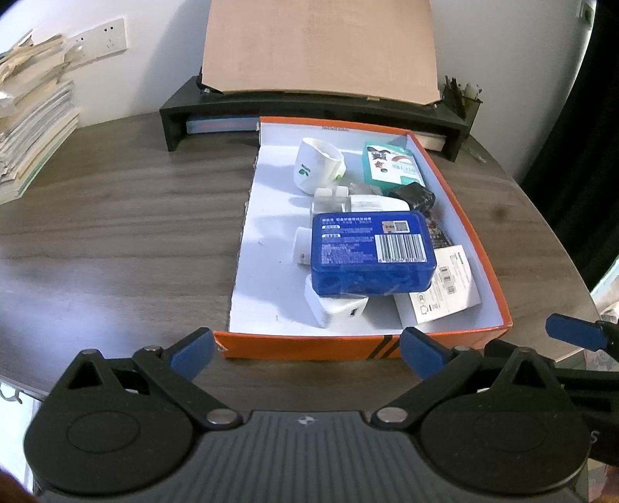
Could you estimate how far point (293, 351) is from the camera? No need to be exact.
8 inches
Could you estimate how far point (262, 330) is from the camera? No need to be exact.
9 inches
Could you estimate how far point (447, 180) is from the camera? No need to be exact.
16 inches
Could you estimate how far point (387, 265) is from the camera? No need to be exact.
7 inches
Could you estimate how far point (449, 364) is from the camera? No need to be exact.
3 inches
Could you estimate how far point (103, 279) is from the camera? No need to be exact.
10 inches
